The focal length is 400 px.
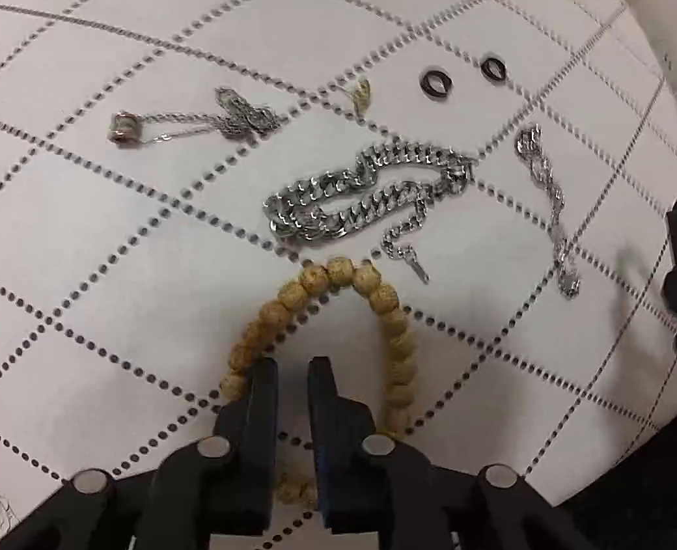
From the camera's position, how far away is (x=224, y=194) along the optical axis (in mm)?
129

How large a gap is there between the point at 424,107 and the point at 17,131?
0.164 m

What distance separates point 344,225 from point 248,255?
0.034 meters

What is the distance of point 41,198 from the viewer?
4.50 inches

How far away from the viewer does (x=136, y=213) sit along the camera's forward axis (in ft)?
0.400

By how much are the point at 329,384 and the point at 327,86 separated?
10.6 centimetres

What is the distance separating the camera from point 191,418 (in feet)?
0.398

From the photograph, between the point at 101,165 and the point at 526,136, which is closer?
the point at 101,165

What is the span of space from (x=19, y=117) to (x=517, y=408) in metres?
0.235

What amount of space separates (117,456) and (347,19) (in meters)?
0.193

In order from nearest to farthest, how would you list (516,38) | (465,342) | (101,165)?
(101,165), (465,342), (516,38)

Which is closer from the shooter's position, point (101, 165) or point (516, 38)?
point (101, 165)

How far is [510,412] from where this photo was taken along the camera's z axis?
0.145 m

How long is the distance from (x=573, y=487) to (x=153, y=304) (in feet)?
0.671

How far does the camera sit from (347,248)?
136 mm

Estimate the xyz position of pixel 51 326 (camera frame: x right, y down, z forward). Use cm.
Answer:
(-9.9, 1.9, 11.3)

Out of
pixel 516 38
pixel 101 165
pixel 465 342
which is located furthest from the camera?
pixel 516 38

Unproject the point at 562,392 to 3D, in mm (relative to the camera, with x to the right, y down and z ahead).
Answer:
(101, 51, 152)

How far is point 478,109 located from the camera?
6.00 inches

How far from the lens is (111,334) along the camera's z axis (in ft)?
0.385

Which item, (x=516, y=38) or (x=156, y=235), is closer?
(x=156, y=235)

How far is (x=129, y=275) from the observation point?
4.73 inches

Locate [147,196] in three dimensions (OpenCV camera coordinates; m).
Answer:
(-0.064, -0.027, 0.123)
